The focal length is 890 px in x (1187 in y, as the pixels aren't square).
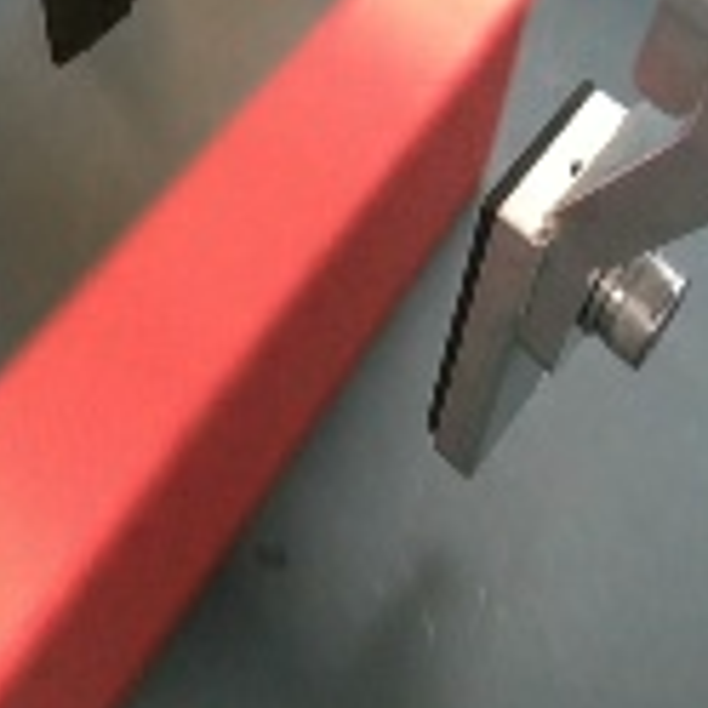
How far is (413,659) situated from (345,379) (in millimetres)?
44

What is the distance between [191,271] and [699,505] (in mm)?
100

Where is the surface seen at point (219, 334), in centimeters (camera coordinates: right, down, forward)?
(-1.9, -0.2, 12.7)

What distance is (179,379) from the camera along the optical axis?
0.122 meters

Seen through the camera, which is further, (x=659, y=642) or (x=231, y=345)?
(x=659, y=642)

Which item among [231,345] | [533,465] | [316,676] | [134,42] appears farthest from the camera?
[134,42]

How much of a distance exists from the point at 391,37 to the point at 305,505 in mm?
65

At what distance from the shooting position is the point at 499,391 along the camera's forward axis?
0.449 feet

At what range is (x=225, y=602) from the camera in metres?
0.151

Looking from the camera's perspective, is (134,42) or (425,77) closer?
(425,77)

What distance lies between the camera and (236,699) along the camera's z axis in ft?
0.470

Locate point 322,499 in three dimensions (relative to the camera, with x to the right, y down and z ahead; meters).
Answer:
(-0.006, 0.020, 0.162)

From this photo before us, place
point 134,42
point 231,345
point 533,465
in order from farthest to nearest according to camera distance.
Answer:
point 134,42
point 533,465
point 231,345

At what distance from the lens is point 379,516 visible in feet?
0.534

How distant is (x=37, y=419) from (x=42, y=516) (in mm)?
11

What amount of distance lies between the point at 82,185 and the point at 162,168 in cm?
1.8

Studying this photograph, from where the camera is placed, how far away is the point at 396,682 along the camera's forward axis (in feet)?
0.488

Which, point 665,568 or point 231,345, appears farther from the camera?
point 665,568

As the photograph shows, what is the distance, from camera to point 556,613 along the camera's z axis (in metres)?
0.159

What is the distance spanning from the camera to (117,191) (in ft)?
0.622

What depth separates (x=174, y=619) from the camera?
145 mm

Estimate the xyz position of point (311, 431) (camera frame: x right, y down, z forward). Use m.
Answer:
(-0.008, 0.011, 0.169)

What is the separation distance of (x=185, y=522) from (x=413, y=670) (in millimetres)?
44
